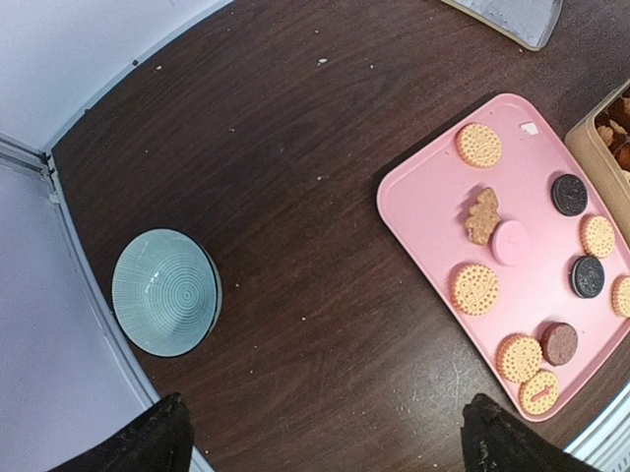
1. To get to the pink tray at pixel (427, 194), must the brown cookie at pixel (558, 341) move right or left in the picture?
Left.
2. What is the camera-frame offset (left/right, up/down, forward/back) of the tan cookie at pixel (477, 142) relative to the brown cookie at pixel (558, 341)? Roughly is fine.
Left 8 centimeters, then up 20 centimeters, then forward 3 centimeters.
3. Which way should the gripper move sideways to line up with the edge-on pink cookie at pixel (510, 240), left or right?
Right.
